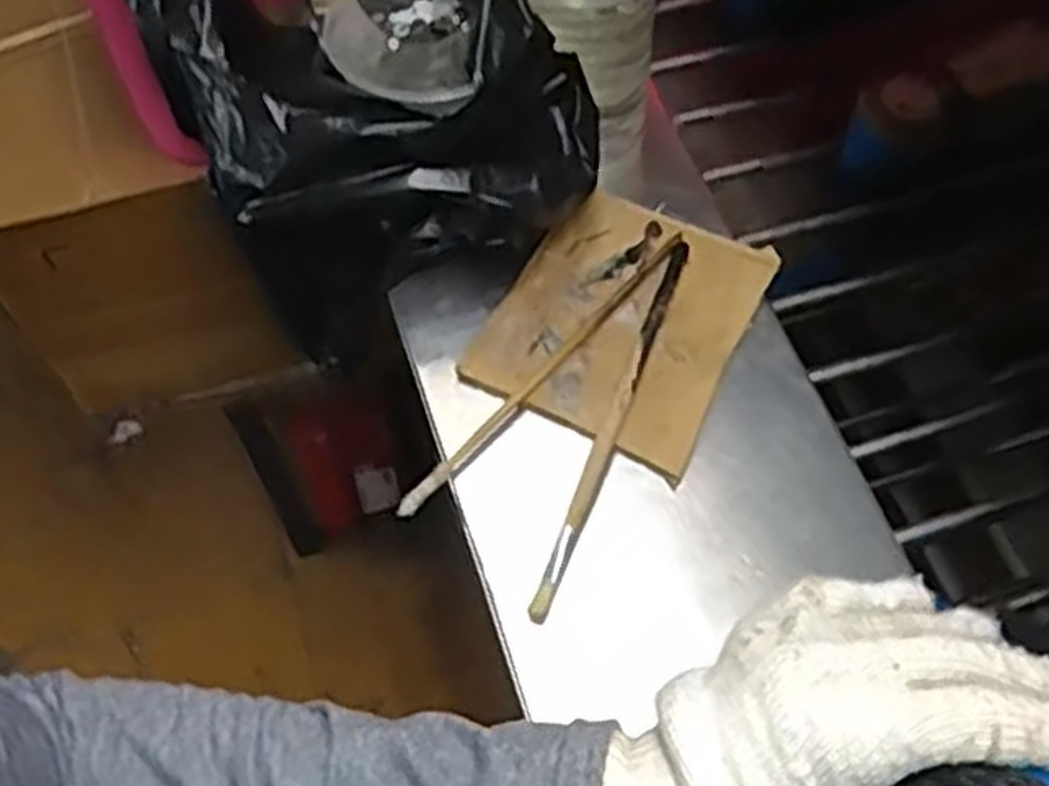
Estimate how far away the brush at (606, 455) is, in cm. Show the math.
Edge pixels: (683, 241), (536, 624)
Physical size across the view ≈ 24.9 cm
Size in pixels = √((683 - 536)² + (624 - 241)²) = 410 px
Focal length ≈ 1090 px
Depth = focal length × physical size / size in pixels = 1090 × 24.9 / 410 = 66.2 cm
